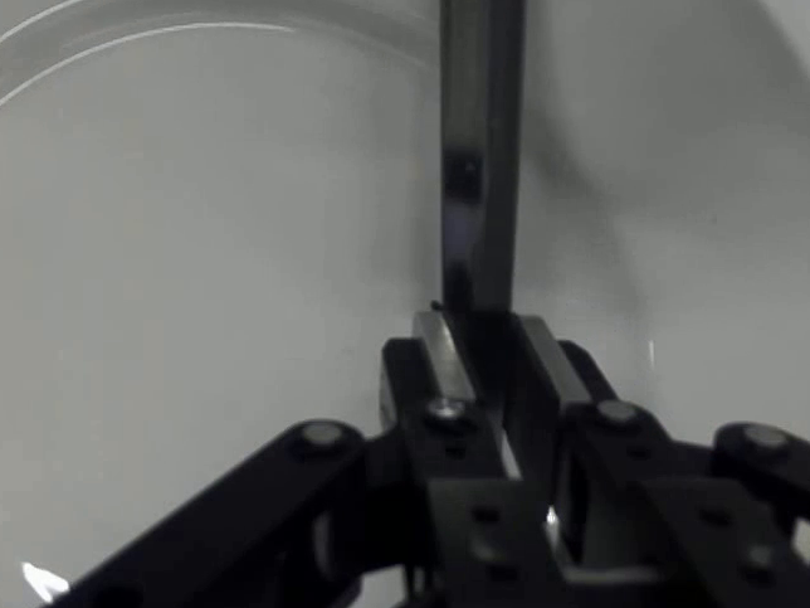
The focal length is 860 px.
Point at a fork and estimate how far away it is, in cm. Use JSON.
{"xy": [483, 93], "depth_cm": 16.8}
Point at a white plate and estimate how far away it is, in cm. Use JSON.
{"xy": [174, 258], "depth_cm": 19.2}
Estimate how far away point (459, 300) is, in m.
0.175
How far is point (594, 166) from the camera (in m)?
0.184
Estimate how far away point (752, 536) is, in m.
0.091
